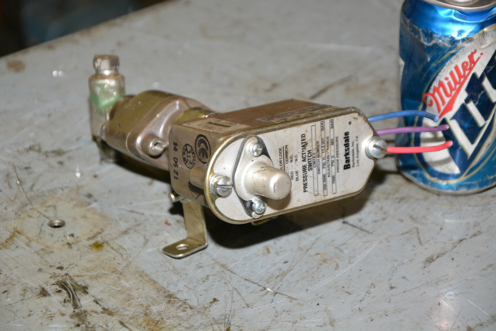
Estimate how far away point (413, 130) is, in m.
1.063
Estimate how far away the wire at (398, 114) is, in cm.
105.7
